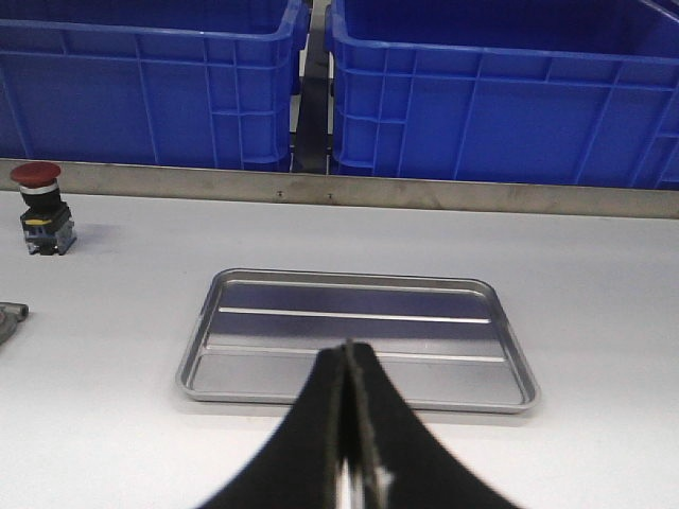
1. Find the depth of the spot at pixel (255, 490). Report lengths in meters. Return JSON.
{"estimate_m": 0.065}
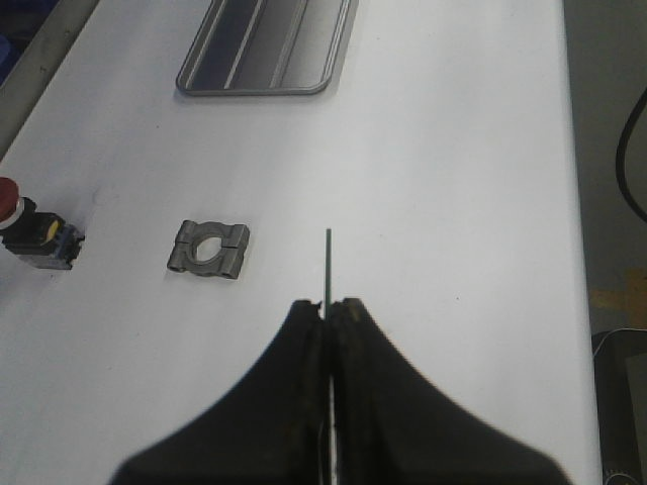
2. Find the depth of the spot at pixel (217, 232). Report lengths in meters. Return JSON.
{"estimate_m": 0.358}
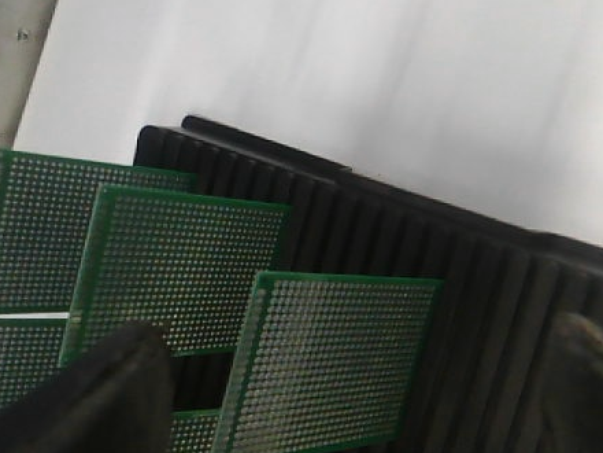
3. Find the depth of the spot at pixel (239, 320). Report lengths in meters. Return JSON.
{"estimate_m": 0.259}
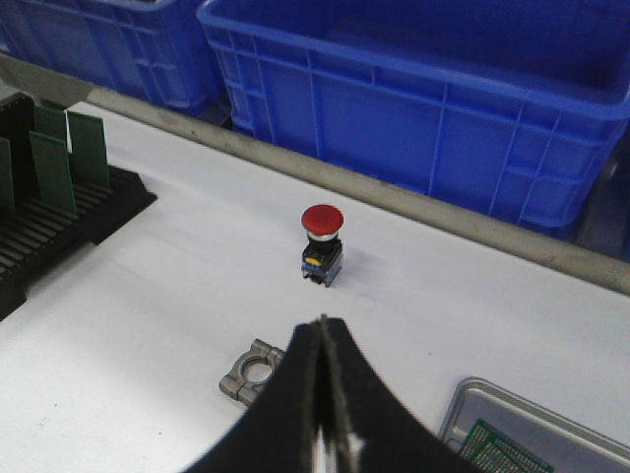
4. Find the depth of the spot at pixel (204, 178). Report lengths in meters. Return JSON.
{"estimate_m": 0.609}
